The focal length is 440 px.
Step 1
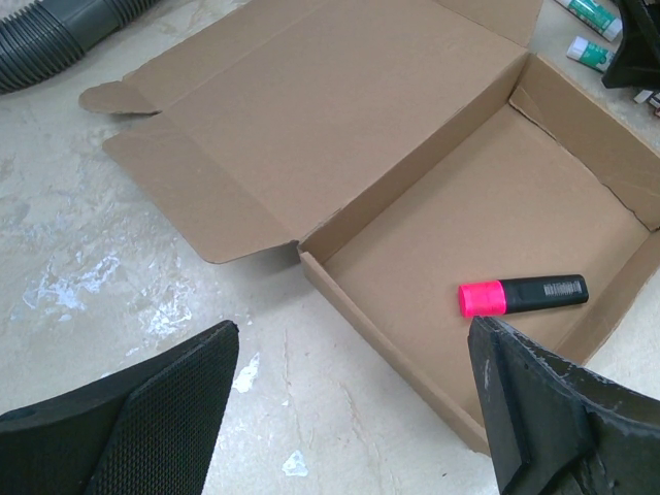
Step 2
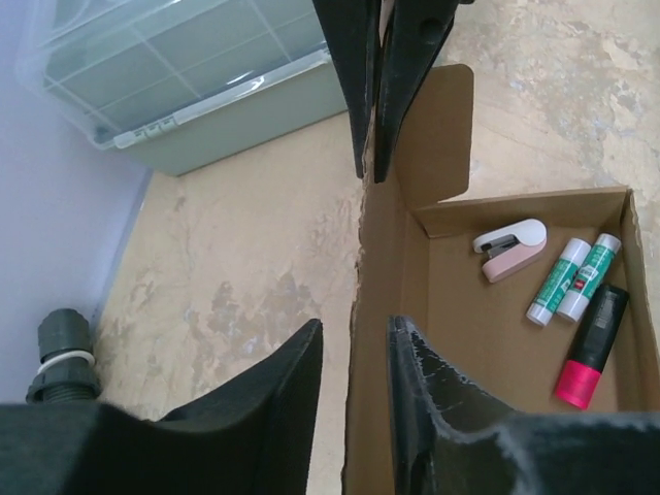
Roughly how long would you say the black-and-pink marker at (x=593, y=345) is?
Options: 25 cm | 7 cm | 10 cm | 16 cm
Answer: 10 cm
